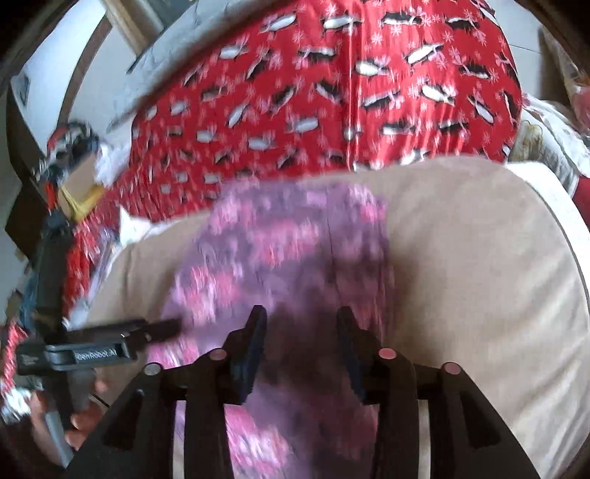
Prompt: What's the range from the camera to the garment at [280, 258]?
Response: 7.4 in.

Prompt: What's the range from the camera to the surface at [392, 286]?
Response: 6.5 in.

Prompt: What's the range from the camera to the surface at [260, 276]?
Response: 7.1 in.

